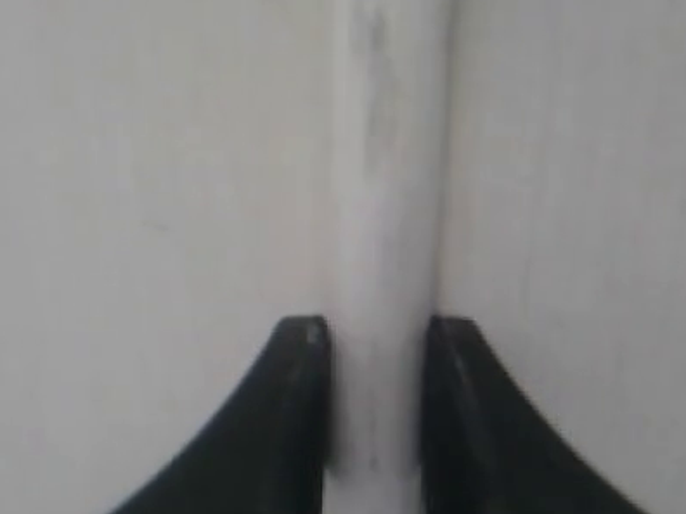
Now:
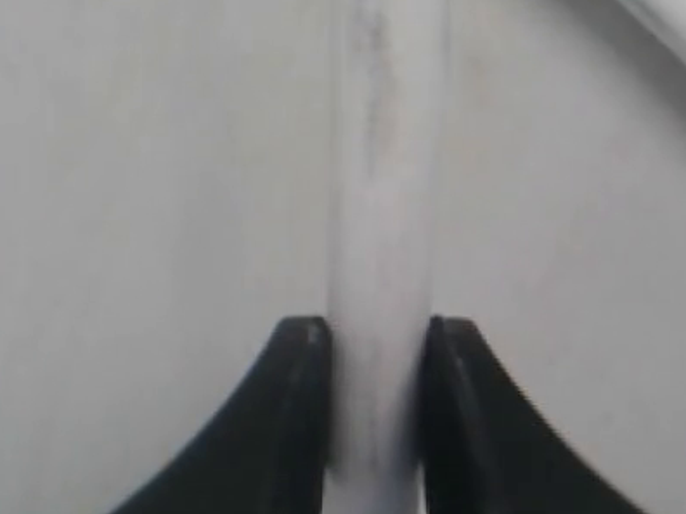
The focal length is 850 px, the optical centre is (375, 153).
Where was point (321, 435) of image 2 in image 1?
on the gripper
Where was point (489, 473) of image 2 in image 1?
on the gripper
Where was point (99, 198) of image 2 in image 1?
out of view
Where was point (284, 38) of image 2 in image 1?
out of view
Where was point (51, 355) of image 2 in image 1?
out of view
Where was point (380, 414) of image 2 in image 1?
moved
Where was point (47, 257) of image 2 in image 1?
out of view
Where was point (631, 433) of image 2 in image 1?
out of view
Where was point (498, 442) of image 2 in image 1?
on the gripper
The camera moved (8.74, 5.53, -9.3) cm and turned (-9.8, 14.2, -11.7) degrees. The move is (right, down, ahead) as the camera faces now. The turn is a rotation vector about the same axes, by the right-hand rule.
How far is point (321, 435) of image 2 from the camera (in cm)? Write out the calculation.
Same point in image 1: it moves with the camera, so can't triangulate
Estimated depth ≈ 10.2 cm
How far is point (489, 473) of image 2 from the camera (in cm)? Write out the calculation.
Same point in image 1: it moves with the camera, so can't triangulate
Estimated depth ≈ 7.8 cm
